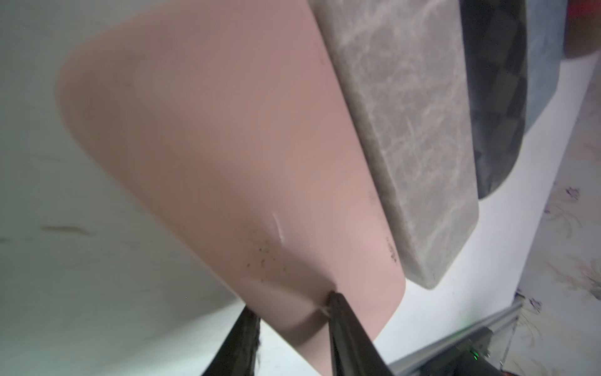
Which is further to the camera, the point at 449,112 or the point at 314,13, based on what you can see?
the point at 449,112

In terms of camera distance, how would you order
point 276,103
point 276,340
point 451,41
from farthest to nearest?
point 276,340, point 451,41, point 276,103

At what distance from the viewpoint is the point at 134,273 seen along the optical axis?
0.078m

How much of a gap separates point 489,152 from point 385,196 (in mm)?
113

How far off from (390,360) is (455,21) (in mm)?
252

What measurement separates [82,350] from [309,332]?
3.25 inches

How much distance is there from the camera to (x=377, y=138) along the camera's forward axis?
8.1cm

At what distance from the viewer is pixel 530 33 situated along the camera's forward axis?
131mm

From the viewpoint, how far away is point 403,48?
0.077 meters

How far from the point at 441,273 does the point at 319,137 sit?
0.413ft

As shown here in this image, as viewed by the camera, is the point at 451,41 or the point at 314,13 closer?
the point at 314,13

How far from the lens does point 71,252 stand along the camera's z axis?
6.7cm

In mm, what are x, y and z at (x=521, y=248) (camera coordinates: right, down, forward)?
(390, 103, 365)

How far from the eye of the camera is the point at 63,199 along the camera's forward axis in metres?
0.064

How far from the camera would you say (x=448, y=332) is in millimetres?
269

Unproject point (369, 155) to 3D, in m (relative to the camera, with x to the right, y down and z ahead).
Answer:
(0.029, -0.011, 0.085)

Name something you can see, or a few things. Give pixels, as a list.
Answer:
- pink case (227, 146)

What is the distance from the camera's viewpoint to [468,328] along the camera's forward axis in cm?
30.3
